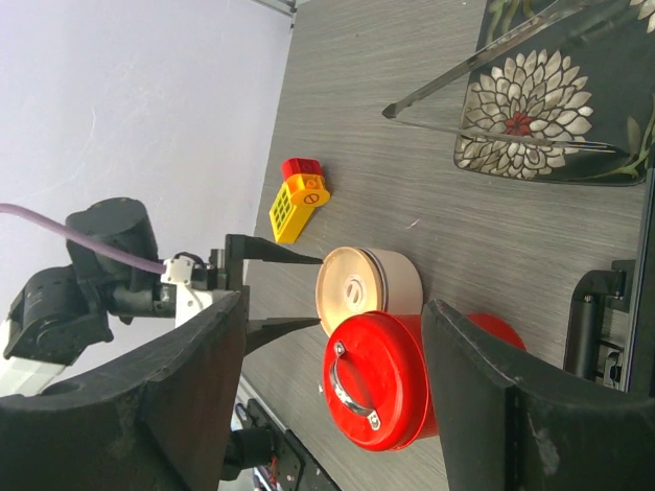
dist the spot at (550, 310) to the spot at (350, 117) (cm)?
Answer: ~40.8 cm.
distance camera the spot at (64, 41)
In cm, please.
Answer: ~73.6 cm.
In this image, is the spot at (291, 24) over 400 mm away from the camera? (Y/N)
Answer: Y.
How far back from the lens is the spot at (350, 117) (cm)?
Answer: ~67.3 cm.
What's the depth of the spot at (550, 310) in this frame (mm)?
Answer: ~393 mm.
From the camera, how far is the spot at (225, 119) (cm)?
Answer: ~90.1 cm.
